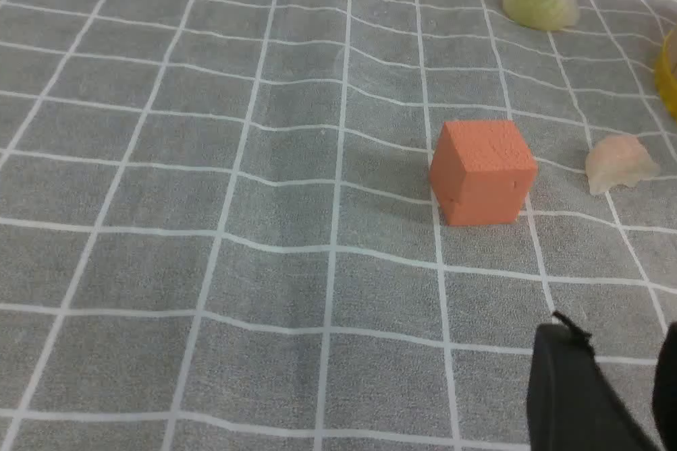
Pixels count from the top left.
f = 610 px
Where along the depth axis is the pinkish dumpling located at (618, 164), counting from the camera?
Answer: 32.4 cm
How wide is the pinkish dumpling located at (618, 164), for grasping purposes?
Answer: 3.4 cm
